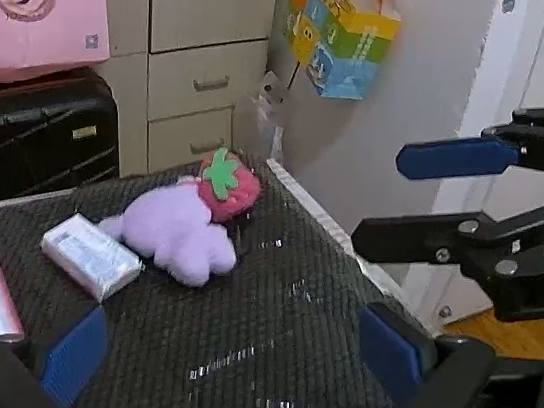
Someone faces the lens and wants the purple plush toy. Starting from the white tissue pack, which way should they reach, their left or right?
Answer:
left
Listing them right to left as the camera sees them, which should I name first, the red strawberry plush or the white tissue pack?
Answer:
the red strawberry plush
If I poke the black suitcase near [34, 141] on its left side, will it slide toward the centre of the photo?
Answer:
yes
